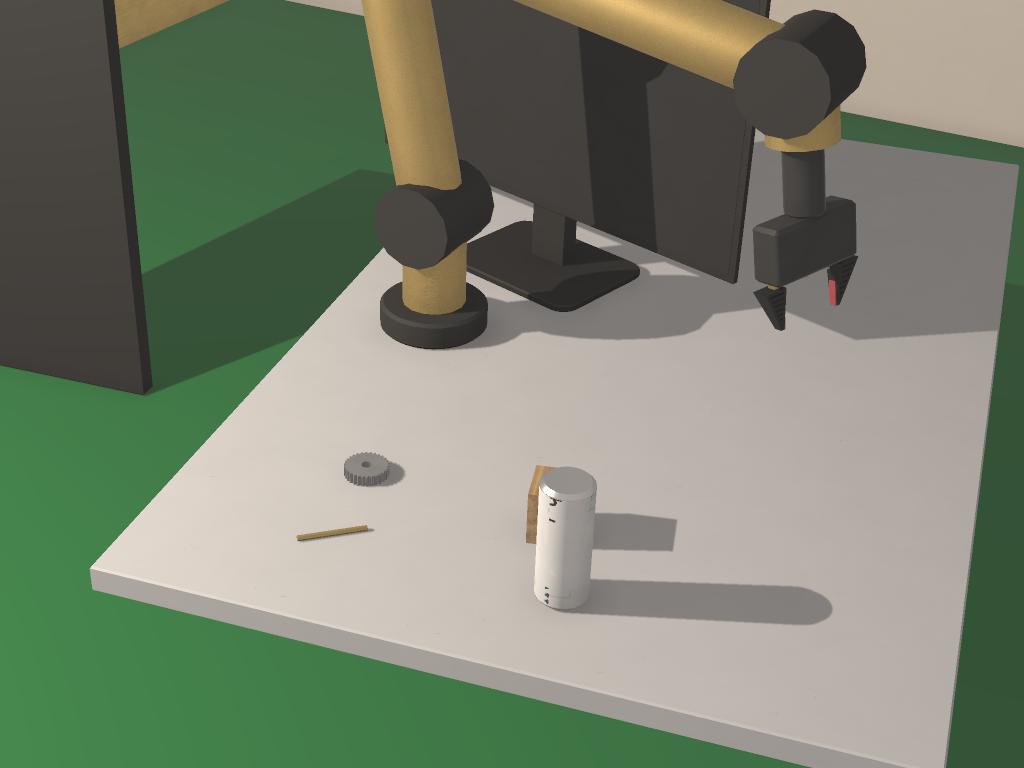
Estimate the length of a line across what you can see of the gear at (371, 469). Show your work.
Physical size ≈ 4.6 cm
Opposite edges: (344, 469), (388, 469)
Size in pixels = 388 − 344 = 44 px
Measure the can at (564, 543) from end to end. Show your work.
Physical size ≈ 14.0 cm
Opposite edges: (561, 609), (569, 467)
Size in pixels = √((569 − 561)² + (609 − 467)²) = 142 px
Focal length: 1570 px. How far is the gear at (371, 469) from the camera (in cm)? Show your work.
Distance = focal length × physical size / size in pixels = 1570 × 4.6 / 44 = 164.1 cm
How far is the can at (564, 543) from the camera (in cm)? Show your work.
Distance = focal length × physical size / size in pixels = 1570 × 14.0 / 142 = 154.8 cm
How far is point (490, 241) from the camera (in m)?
2.150
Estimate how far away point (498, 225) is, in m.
2.218
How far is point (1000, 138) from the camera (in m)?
4.212
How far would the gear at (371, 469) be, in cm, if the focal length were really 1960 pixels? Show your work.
Distance = focal length × physical size / size in pixels = 1960 × 4.6 / 44 = 204.9 cm
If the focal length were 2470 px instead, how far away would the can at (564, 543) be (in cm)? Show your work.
Distance = focal length × physical size / size in pixels = 2470 × 14.0 / 142 = 243.5 cm
